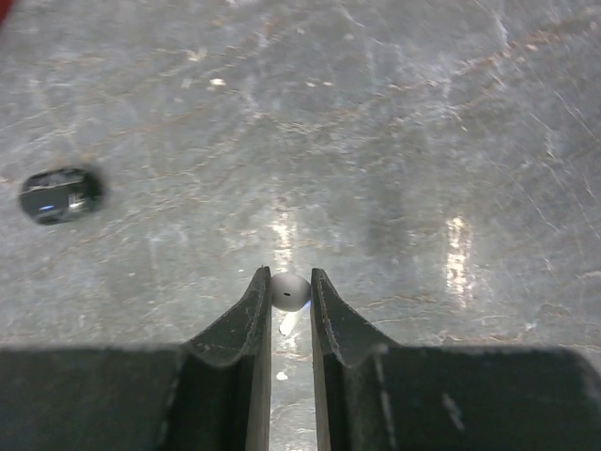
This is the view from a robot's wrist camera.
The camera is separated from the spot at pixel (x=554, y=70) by 18.9 cm.
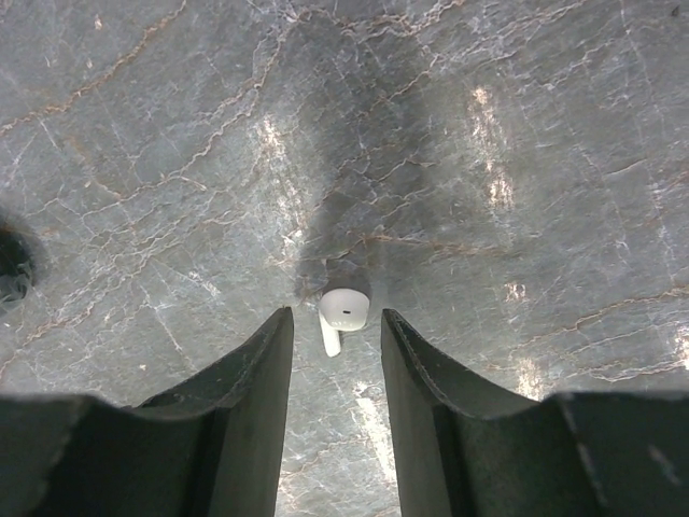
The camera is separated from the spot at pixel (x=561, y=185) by 13.2 cm.
